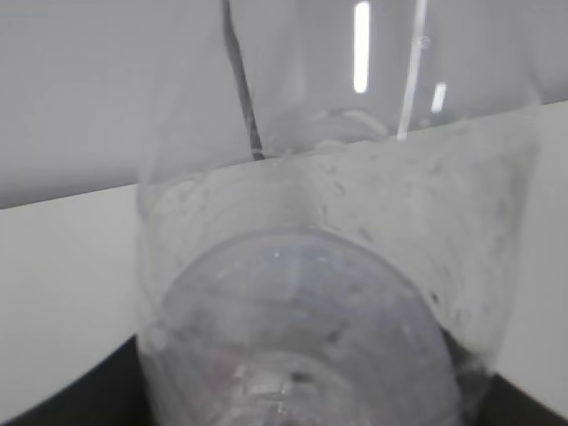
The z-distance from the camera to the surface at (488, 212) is 0.307 metres.
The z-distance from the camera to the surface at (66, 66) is 0.295 metres.
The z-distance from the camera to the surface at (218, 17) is 0.285 metres.
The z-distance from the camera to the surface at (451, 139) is 0.353 metres.
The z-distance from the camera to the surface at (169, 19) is 0.280 metres.
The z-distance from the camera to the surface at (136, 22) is 0.279 metres.
